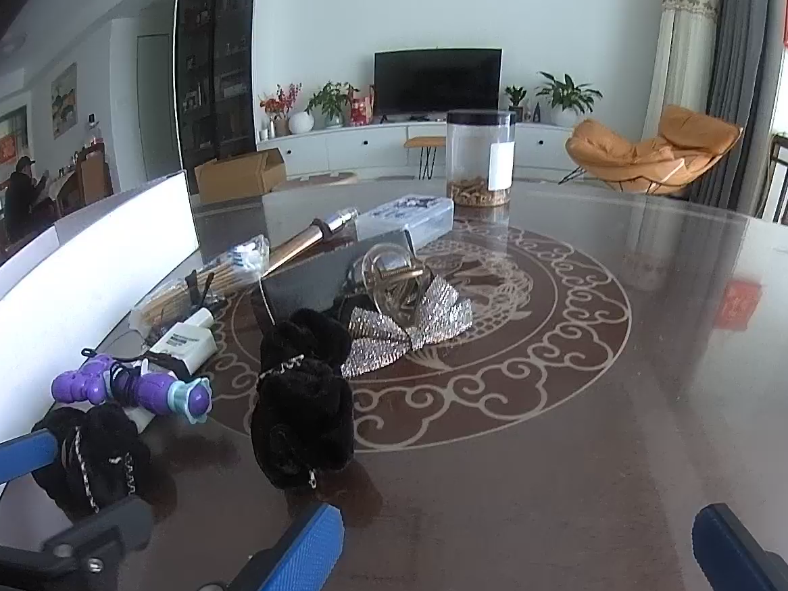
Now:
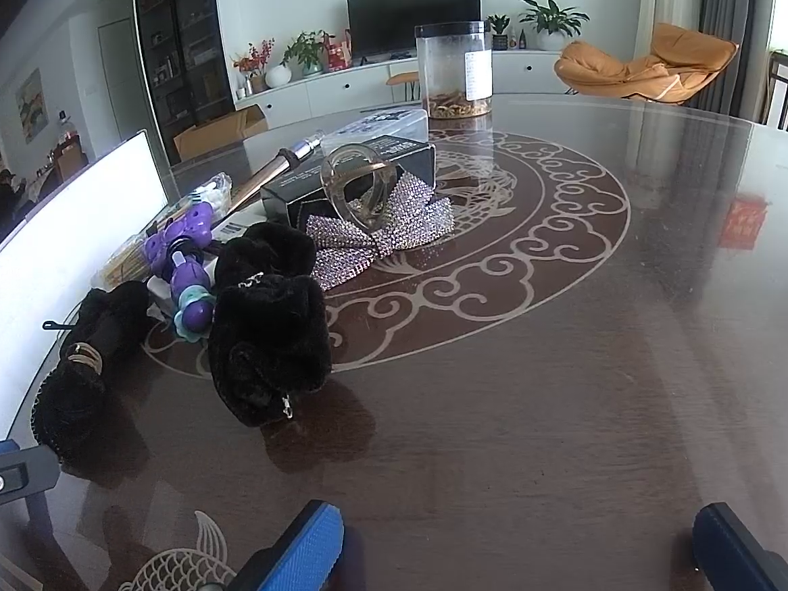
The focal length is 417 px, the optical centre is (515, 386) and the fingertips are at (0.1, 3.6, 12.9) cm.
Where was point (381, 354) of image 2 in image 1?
[418, 441]
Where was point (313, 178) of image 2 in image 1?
[344, 255]
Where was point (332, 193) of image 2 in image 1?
[375, 291]
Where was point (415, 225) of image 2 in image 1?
[444, 323]
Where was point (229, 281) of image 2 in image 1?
[272, 359]
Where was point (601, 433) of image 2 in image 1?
[597, 518]
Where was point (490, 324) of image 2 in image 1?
[511, 423]
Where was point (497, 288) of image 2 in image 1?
[516, 390]
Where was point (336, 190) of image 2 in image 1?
[378, 289]
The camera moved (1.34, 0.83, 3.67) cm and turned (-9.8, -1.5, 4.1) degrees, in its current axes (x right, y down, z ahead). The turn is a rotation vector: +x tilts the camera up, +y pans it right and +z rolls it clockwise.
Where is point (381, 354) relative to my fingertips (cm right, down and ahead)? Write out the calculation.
Same point in image 1: (418, 441)
Lens distortion: small
Corrected for the turn = (418, 441) rotated by (9.8, 1.5, -4.1) degrees = (432, 376)
Shift in x = 432 - 381 = 51 px
Pixels from centre = 432 - 515 = -83 px
Depth = (focal length * move right - pixels from centre * move ahead) / shift = (417 * 1.34 - (-83) * 3.67) / 51 = (558.78 - (-304.61)) / 51 = 863.39 / 51 = 16.9 cm
Right of the camera: about -5.6 cm
Down from the camera: about -1.3 cm
Offset = (right, down, depth) - fingertips = (-5.6, -1.3, 16.9) - (0.1, 3.6, 12.9) = (-5.7, -4.9, 4.0) cm
Between the fingers? no
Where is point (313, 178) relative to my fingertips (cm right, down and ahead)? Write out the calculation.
Same point in image 1: (344, 255)
Lens distortion: too large to triangulate
Depth by eye: about 20.6 cm
Right of the camera: about -12.1 cm
Down from the camera: about -12.5 cm
Offset = (right, down, depth) - fingertips = (-12.1, -12.5, 20.6) - (0.1, 3.6, 12.9) = (-12.2, -16.1, 7.7) cm
Between the fingers? no
